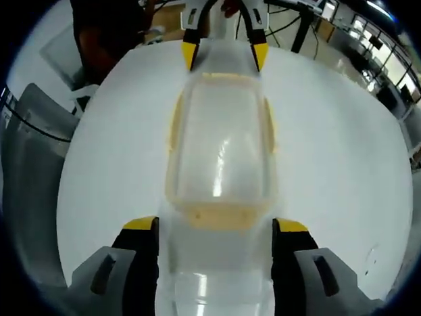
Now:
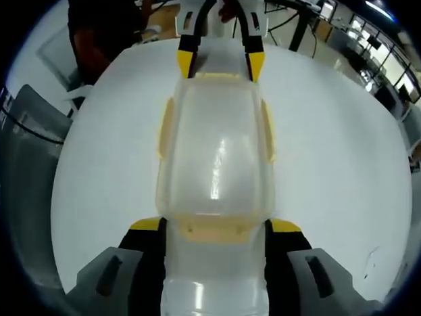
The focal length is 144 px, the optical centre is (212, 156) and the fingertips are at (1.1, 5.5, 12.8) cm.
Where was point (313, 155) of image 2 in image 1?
[313, 153]
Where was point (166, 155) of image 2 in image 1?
[176, 148]
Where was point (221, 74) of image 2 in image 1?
[226, 73]
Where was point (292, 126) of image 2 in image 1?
[294, 125]
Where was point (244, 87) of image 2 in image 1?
[247, 86]
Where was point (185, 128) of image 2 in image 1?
[193, 125]
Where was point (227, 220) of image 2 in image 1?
[232, 207]
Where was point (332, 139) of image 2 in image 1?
[331, 138]
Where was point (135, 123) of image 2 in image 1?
[144, 121]
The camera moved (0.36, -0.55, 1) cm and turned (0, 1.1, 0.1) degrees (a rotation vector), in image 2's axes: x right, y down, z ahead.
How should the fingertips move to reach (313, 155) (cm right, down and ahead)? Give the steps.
Match in image 1: (313, 153)
Lens distortion: too large to triangulate
Depth ~ 14.2 cm
Right of the camera ~ 12.1 cm
Down from the camera ~ -0.1 cm
Offset = (right, down, depth) - fingertips = (12.1, -0.1, 14.2) - (1.1, 5.5, 12.8) = (11.0, -5.6, 1.4) cm
Between the fingers? no
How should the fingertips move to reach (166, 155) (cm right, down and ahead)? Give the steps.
Match in image 1: (176, 148)
Lens distortion: small
With the camera's turn undone = (176, 148) rotated by (0, -1.1, -0.1) degrees = (173, 148)
Shift in x = 173 - 166 = 7 px, too small to triangulate
Depth ~ 13.4 cm
Right of the camera ~ -4.5 cm
Down from the camera ~ -0.1 cm
Offset = (right, down, depth) - fingertips = (-4.5, -0.1, 13.4) - (1.1, 5.5, 12.8) = (-5.6, -5.6, 0.6) cm
Between the fingers? no
